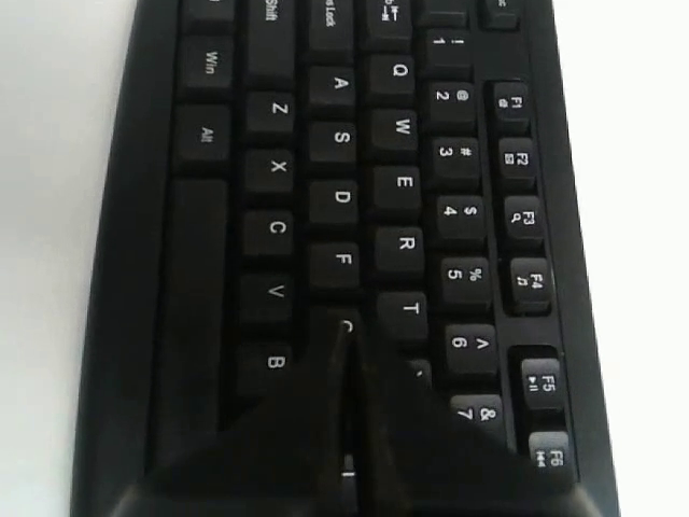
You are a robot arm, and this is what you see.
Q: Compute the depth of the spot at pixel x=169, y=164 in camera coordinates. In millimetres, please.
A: 158 millimetres, roughly.
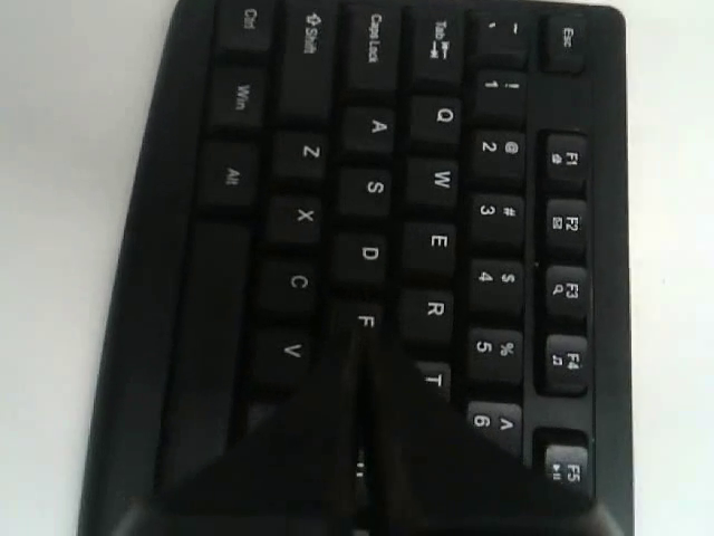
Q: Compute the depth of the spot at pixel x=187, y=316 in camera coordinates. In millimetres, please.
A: 148 millimetres, roughly.
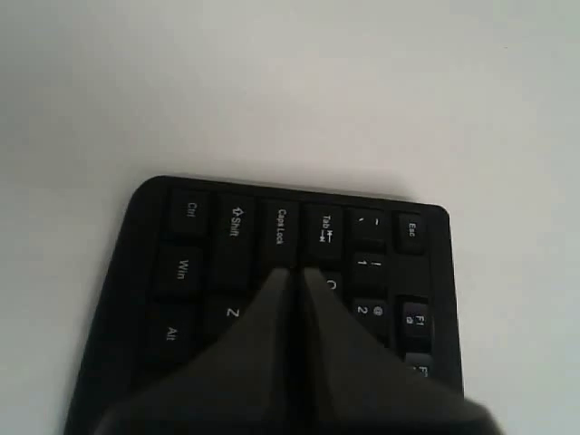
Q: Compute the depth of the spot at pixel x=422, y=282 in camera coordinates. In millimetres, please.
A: 187 millimetres, roughly.
